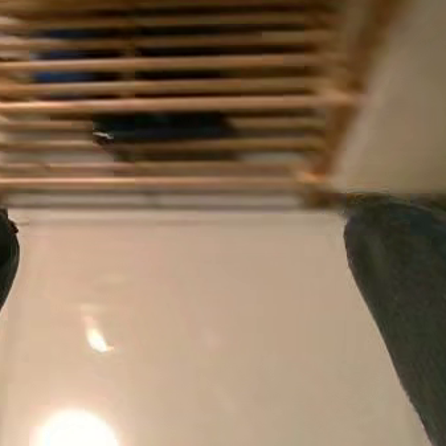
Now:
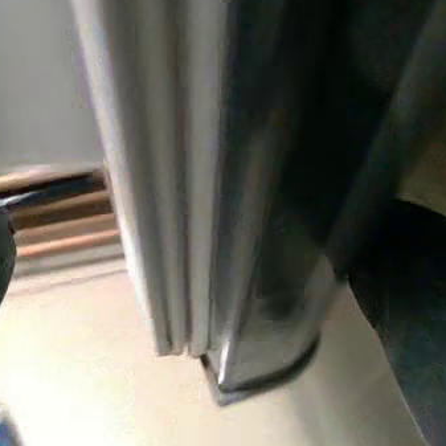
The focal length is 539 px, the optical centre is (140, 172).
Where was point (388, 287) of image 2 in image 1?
on the gripper
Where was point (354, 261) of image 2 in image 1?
on the gripper
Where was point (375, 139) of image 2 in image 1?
out of view
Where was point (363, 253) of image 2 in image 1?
on the gripper
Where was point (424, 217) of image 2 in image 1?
on the gripper
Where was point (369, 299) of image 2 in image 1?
on the gripper
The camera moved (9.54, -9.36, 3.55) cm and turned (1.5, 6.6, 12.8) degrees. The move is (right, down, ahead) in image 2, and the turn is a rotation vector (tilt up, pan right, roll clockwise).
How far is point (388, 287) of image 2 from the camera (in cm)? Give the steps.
Same point in image 1: it moves with the camera, so can't triangulate
Depth ≈ 8.6 cm
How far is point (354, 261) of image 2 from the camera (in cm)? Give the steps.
Same point in image 1: it moves with the camera, so can't triangulate
Depth ≈ 8.1 cm
